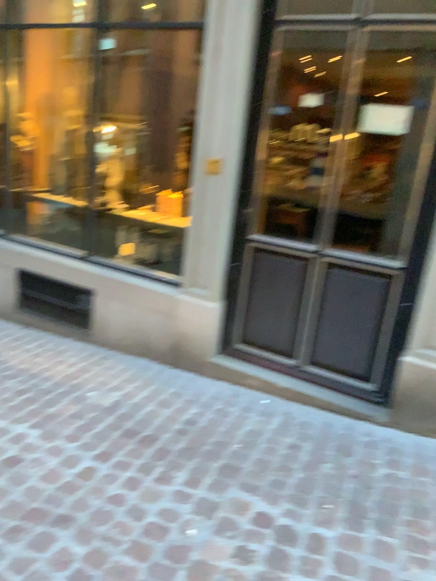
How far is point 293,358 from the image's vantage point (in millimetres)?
2775

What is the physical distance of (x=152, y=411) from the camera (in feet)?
8.17

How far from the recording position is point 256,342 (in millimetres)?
2869

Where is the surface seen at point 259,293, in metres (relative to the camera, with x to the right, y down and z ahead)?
(0.24, 0.05, 2.81)

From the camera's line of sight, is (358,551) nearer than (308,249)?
Yes

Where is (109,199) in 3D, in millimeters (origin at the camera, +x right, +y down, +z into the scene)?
(-821, -641, 3674)

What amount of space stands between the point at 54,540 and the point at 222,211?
1.76 m

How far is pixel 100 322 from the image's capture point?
329 centimetres

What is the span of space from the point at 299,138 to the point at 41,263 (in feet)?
6.67

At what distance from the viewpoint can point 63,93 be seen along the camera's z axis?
4.38m

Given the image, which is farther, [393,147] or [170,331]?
[170,331]

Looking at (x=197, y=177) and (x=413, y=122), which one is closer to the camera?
(x=413, y=122)

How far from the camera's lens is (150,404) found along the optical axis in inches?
101

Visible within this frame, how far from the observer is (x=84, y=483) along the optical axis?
6.25ft

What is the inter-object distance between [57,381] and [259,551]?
1.61 m

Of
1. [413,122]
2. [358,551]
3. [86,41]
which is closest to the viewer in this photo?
[358,551]

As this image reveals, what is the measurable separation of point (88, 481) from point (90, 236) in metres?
1.99

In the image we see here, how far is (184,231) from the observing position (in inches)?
117

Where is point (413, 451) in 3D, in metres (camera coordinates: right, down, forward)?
(0.90, 0.77, 2.21)

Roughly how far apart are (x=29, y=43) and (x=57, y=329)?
8.35ft

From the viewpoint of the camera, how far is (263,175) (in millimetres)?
2643

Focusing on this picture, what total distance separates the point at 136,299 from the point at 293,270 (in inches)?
41.0

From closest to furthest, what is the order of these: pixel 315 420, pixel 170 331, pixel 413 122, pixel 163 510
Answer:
pixel 163 510
pixel 413 122
pixel 315 420
pixel 170 331
